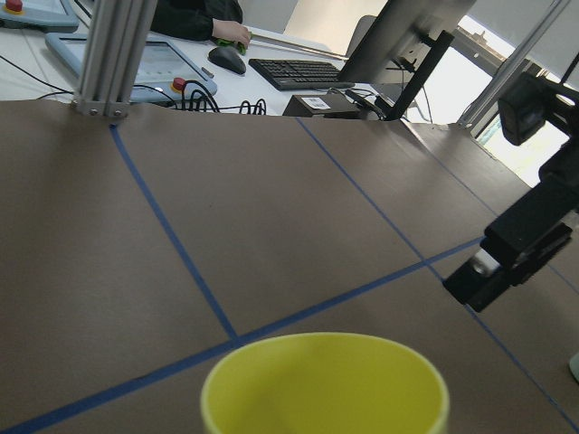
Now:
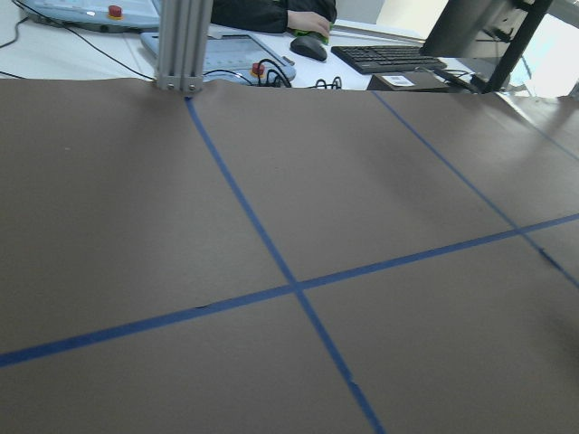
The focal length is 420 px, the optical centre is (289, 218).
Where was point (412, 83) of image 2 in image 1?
[327, 106]
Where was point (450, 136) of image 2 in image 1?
[366, 166]
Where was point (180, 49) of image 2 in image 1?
[105, 75]
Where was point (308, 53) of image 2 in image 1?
[227, 65]
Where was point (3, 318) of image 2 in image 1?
out of view
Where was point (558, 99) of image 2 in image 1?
[449, 126]
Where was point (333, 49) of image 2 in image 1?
[251, 61]
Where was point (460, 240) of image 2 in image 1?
[379, 276]
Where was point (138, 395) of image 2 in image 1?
out of view
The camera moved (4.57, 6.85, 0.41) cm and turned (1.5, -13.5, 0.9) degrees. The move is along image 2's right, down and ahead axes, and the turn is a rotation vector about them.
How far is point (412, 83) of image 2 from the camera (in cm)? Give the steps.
Match in image 1: (327, 106)
Lens distortion: small
Corrected for the turn = (327, 106) rotated by (-1.5, 13.5, -0.9) degrees = (428, 111)
Shift in y = 111 − 83 = 28 px
Pixels from centre = 111 − 218 = -107 px
Depth = (focal length × move down − pixels from centre × move ahead) ÷ shift = (420 × 6.85 − (-107) × 0.41) ÷ 28 = (2877 − (-43.87)) ÷ 28 = 2920.87 ÷ 28 = 104.3 cm
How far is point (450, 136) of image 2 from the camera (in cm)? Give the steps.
Match in image 1: (366, 166)
Lens distortion: small
Corrected for the turn = (366, 166) rotated by (-1.5, 13.5, -0.9) degrees = (474, 172)
Shift in y = 172 − 136 = 36 px
Pixels from centre = 172 − 218 = -46 px
Depth = (focal length × move down − pixels from centre × move ahead) ÷ shift = (420 × 6.85 − (-46) × 0.41) ÷ 36 = (2877 − (-18.86)) ÷ 36 = 2895.86 ÷ 36 = 80.4 cm
